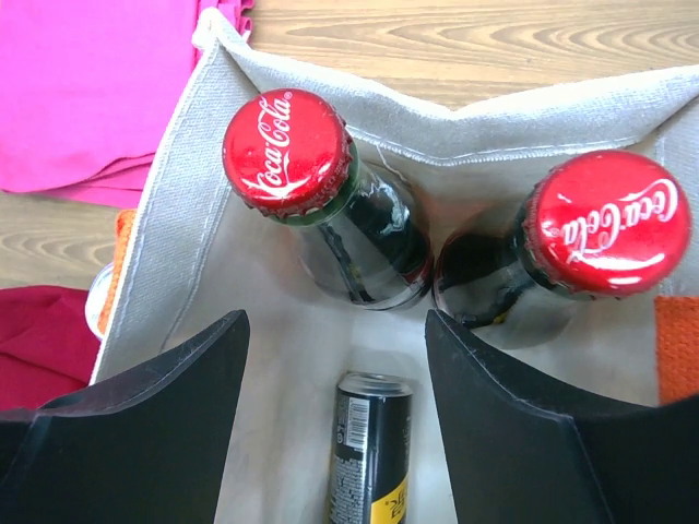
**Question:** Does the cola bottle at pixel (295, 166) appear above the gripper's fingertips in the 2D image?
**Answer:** yes

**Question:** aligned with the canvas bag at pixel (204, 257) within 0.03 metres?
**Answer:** no

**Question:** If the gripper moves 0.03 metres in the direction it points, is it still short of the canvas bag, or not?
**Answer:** no

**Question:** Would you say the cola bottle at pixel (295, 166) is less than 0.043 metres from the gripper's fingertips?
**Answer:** no

